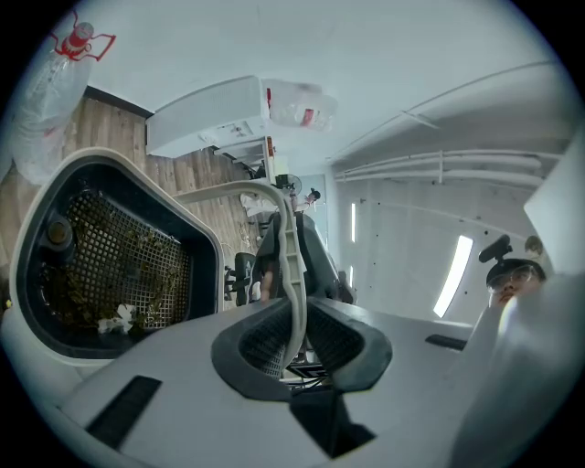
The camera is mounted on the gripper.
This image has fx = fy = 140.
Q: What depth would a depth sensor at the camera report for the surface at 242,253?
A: 4.1 feet.
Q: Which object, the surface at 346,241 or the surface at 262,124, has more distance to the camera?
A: The surface at 346,241.
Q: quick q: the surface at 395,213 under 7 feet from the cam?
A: No.
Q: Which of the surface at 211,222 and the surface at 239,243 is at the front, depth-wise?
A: The surface at 211,222.
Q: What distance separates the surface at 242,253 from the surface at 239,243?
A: 3.4 feet.
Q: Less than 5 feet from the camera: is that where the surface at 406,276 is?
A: No.
